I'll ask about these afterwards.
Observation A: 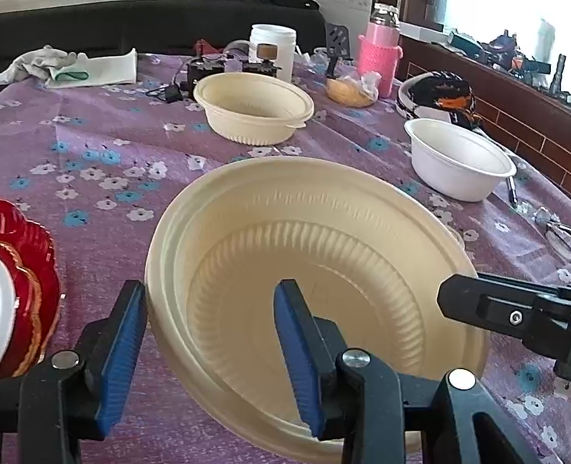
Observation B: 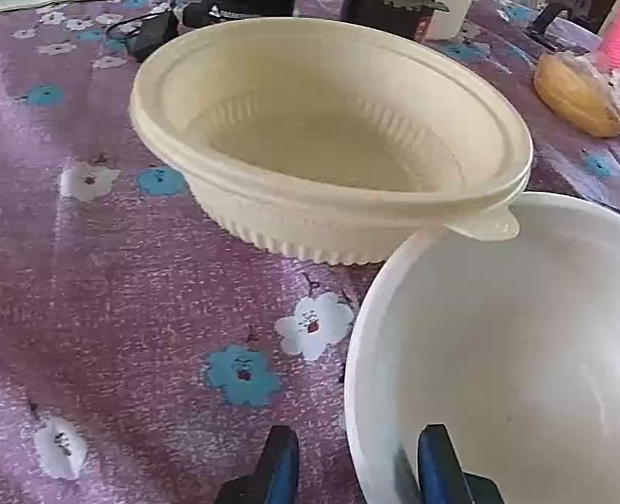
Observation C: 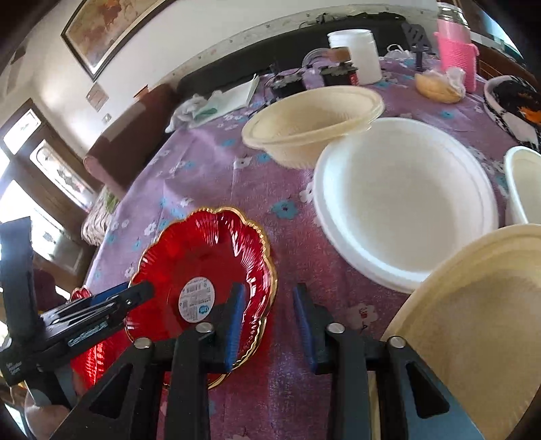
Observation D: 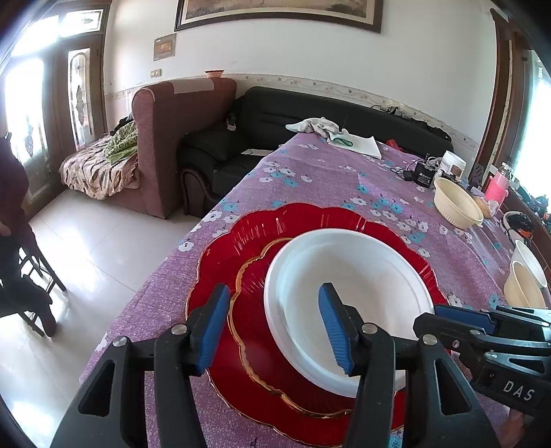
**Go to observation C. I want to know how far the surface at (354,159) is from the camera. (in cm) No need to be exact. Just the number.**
14

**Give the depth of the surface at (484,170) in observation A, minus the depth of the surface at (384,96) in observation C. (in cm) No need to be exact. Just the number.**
20

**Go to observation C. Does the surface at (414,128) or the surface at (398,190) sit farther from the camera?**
surface at (398,190)

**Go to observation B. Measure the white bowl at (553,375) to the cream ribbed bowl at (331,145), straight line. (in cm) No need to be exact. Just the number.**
14

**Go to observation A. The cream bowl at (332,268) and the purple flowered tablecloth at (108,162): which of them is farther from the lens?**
purple flowered tablecloth

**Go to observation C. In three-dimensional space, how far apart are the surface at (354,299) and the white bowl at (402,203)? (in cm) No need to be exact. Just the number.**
9

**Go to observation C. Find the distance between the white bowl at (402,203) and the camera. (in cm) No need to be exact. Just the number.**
14

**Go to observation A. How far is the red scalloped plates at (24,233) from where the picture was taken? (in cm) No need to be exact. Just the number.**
18

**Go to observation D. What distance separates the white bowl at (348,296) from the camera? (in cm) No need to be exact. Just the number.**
15

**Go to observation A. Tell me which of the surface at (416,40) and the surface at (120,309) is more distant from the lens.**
surface at (416,40)

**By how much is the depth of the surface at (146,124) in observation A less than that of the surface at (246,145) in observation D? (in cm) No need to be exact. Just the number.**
103

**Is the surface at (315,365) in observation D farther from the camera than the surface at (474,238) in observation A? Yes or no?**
no

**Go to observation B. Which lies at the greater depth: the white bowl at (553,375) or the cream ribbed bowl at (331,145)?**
cream ribbed bowl

